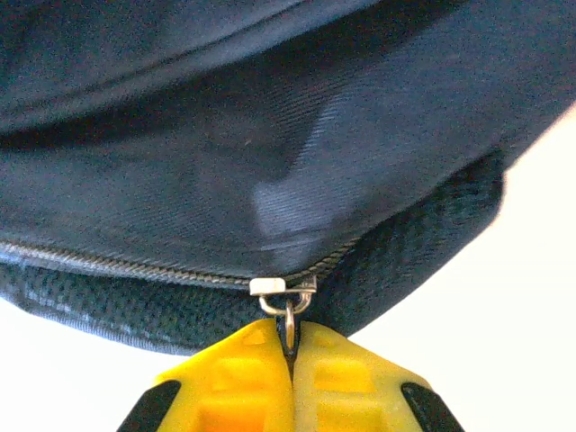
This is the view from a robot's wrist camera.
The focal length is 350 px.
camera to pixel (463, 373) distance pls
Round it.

approximately 13cm

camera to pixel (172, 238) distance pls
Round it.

approximately 10cm

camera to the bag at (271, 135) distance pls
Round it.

approximately 9cm

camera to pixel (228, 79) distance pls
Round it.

approximately 9cm

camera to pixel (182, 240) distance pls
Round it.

approximately 10cm

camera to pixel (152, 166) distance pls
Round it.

approximately 10cm

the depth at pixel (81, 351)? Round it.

approximately 17cm

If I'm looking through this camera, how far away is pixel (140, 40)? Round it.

approximately 9cm

